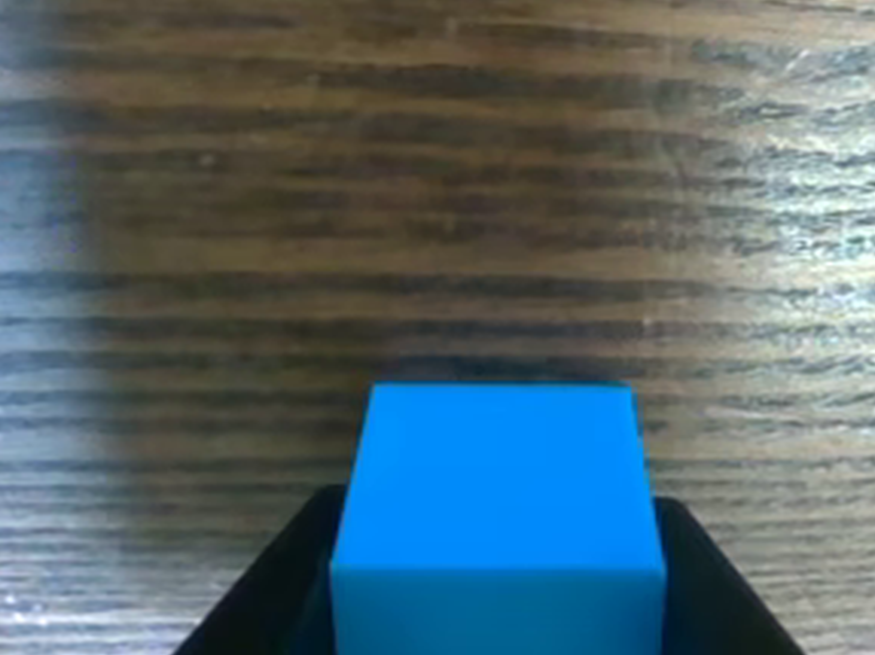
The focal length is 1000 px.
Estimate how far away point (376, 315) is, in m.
0.096
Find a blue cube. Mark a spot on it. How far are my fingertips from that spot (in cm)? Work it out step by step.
Where the fingertips would meet: pixel (495, 551), depth ≈ 9.9 cm
Blue cube: pixel (501, 568), depth ≈ 7.5 cm
Ahead = object depth - fingertip depth = 7.5 - 9.9 = -2.4 cm
Right of the fingertips ≈ 0.0 cm
Down from the fingertips ≈ -0.6 cm
Distance = √(ahead² + right² + down²) = √((-2.4)² + 0.0² + (-0.6)²) = 2.5 cm
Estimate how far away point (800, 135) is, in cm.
8.9
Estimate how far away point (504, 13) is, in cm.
8.5
